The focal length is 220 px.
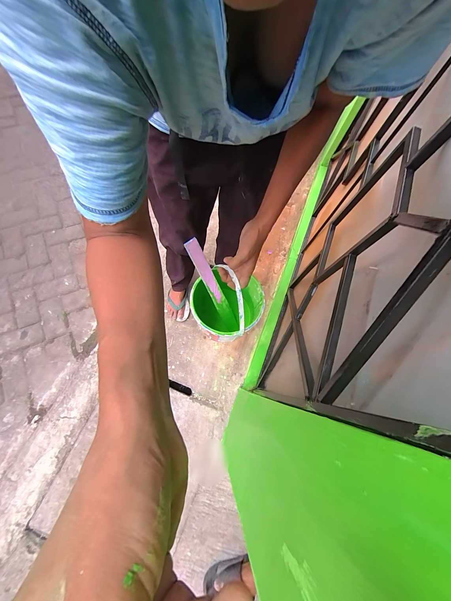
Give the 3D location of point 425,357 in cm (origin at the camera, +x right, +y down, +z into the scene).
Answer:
(26.4, 7.5, 29.5)

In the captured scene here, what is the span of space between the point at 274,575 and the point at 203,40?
1.733ft

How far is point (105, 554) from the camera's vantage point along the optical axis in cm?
7.3

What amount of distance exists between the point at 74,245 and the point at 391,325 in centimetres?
157.9

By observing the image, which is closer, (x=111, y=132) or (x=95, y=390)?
(x=111, y=132)

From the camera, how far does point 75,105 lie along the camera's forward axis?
0.530ft

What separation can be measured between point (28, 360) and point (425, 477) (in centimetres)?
147.2

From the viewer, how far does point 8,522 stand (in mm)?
835

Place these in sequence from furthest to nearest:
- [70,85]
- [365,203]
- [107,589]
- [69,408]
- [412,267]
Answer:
[69,408] > [365,203] > [412,267] > [70,85] > [107,589]

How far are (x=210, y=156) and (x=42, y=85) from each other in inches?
18.55

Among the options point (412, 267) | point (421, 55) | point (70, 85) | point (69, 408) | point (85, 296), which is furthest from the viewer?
point (85, 296)

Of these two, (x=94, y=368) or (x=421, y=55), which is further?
(x=94, y=368)

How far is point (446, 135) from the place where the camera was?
1.209ft

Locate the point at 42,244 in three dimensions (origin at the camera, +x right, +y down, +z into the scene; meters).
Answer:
(-1.062, -0.325, 1.299)

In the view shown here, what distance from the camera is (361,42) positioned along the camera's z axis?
20.8 centimetres

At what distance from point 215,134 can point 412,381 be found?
0.441 meters

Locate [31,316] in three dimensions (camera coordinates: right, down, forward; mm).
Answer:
(-1027, 85, 1183)

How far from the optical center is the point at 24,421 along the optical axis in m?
1.028

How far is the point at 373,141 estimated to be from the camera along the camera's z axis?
2.270 feet

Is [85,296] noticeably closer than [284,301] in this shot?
No

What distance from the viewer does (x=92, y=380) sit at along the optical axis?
103.3 cm

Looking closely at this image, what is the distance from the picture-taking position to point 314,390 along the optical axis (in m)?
0.421

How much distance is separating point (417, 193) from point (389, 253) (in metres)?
0.122
